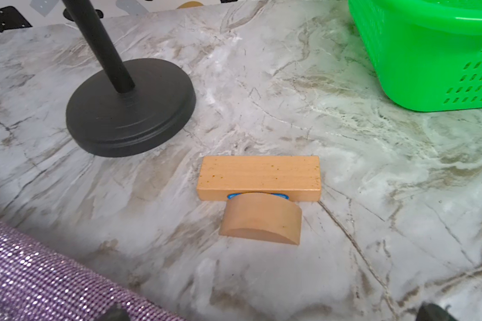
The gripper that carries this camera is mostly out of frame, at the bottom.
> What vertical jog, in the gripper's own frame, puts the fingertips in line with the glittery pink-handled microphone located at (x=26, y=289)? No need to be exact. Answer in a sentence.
For the arm to point straight at the glittery pink-handled microphone located at (x=26, y=289), its up/down shift in the gripper frame is 28 millimeters down.
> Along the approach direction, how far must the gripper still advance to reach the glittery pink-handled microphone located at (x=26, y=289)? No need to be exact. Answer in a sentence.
The fingertips would draw even with the glittery pink-handled microphone after a forward move of 33 millimeters.
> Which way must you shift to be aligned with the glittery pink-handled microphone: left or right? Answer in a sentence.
Relative to my fingers, the glittery pink-handled microphone is on my left.
